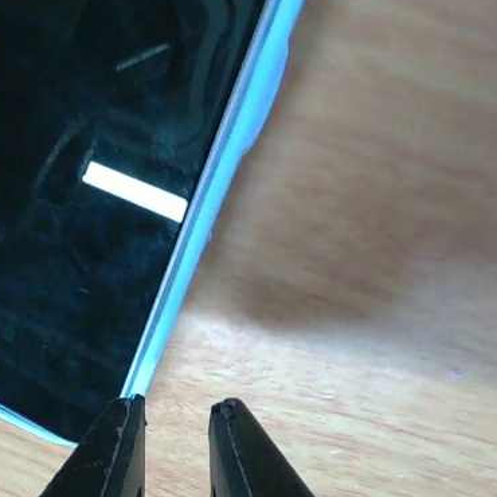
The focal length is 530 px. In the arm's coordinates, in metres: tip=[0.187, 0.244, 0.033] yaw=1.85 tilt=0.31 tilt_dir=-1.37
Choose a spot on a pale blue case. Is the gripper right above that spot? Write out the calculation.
Pale blue case: at (259, 79)
Spot straight below the gripper: (213, 343)
Error right in the image ~ 0.009 m
Error up in the image ~ 0.059 m
Image right, in the arm's axes = (cos(yaw), sin(yaw)) = (cos(1.85), sin(1.85)) = (-0.276, 0.961)
Image up, in the arm's axes = (-sin(yaw), cos(yaw)) = (-0.961, -0.276)
Move = error right * image right + error up * image up = 0.009 * (-0.276, 0.961) + 0.059 * (-0.961, -0.276) = (-0.059, -0.008) m
Target = tip + move = (0.187, 0.244) + (-0.059, -0.008) = (0.128, 0.236) m
Distance to move = sqrt((-0.059)**2 + (-0.008)**2) = 0.060 m
Lined up (within 0.02 m)? 0.060 >= 0.02, so no
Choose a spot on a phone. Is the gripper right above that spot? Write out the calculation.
Phone: at (67, 79)
Spot straight below the gripper: (213, 343)
Error right in the image ~ -0.024 m
Error up in the image ~ 0.057 m
Image right, in the arm's axes = (cos(yaw), sin(yaw)) = (cos(1.85), sin(1.85)) = (-0.276, 0.961)
Image up, in the arm's axes = (-sin(yaw), cos(yaw)) = (-0.961, -0.276)
Move = error right * image right + error up * image up = -0.024 * (-0.276, 0.961) + 0.057 * (-0.961, -0.276) = (-0.048, -0.039) m
Target = tip + move = (0.187, 0.244) + (-0.048, -0.039) = (0.139, 0.205) m
Distance to move = sqrt((-0.048)**2 + (-0.039)**2) = 0.062 m
Lined up (within 0.02 m)? 0.062 >= 0.02, so no
